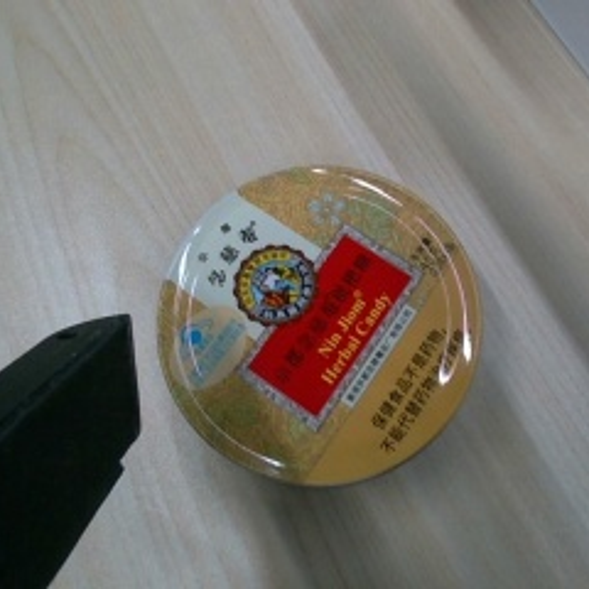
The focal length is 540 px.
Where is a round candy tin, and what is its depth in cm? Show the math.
Position in the image: (317, 305)
Opposite edges: (249, 467), (392, 182)
Span in the image = sqrt((392 - 249)**2 + (467 - 182)**2) = 319 px
True span ~ 6.9 cm
Depth = focal length * true span / span in the image = 540 * 6.9 / 319 = 11.7 cm
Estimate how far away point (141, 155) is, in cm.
15.1
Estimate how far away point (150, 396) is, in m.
0.14
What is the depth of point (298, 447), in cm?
10.8
